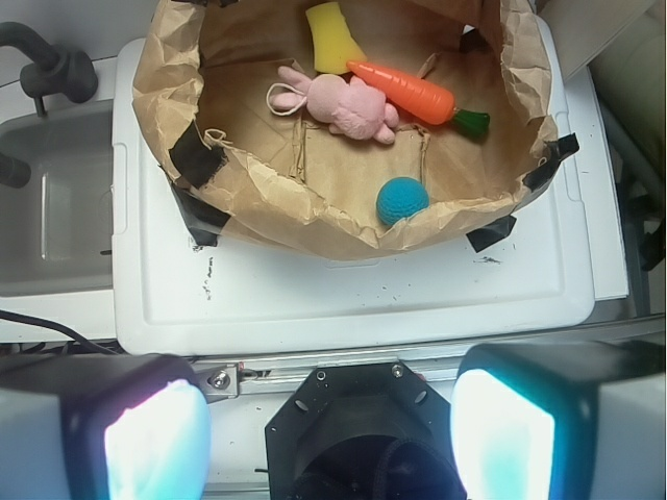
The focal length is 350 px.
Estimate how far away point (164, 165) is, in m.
0.190
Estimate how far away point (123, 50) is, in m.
0.317
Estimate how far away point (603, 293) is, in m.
0.286
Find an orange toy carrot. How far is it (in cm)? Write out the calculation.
Location: (424, 99)
Opposite edges: (347, 61), (486, 130)
Span in pixels = sqrt((486 - 347)^2 + (130 - 61)^2) = 155 px
Physical span: about 12.8 cm
Depth = focal length * physical span / span in pixels = 350 * 12.8 / 155 = 28.9 cm
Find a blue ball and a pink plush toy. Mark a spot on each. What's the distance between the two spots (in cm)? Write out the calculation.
Blue ball: at (401, 197), depth: about 26.1 cm
Pink plush toy: at (357, 109), depth: about 27.0 cm
Difference across the image: about 7.8 cm
Depth difference = 27.0 - 26.1 = 0.9 cm
Distance = sqrt(difference across the image^2 + depth difference^2) = sqrt(7.8^2 + 0.9^2) = 7.9 cm
